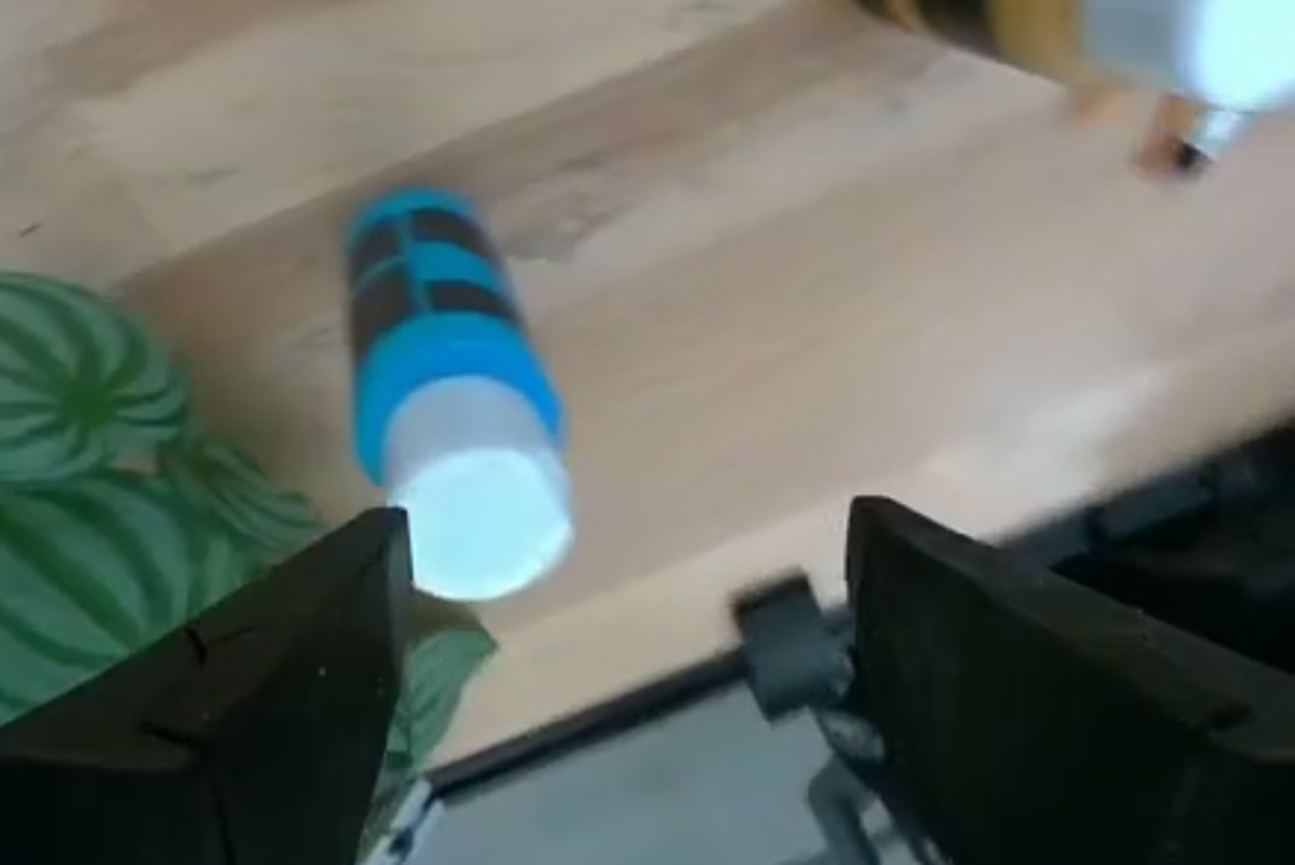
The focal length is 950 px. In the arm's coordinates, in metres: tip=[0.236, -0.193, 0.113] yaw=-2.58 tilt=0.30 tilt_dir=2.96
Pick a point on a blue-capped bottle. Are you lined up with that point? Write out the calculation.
Blue-capped bottle: at (443, 388)
Where the gripper would land: (505, 274)
Offset right in the image ≈ -0.016 m
Offset up in the image ≈ -0.004 m
Image right, in the arm's axes = (cos(yaw), sin(yaw)) = (cos(-2.58), sin(-2.58)) = (-0.846, -0.533)
Image up, in the arm's axes = (-sin(yaw), cos(yaw)) = (0.533, -0.846)
Move = offset right * image right + offset up * image up = -0.016 * (-0.846, -0.533) + (-0.004) * (0.533, -0.846) = (0.011, 0.012) m
Goal = tip + move = (0.236, -0.193) + (0.011, 0.012) = (0.247, -0.181) m
Distance to move = sqrt(0.011^2 + 0.012^2) = 0.016 m
Lined up (within 0.02 m)? 0.016 < 0.02, so yes
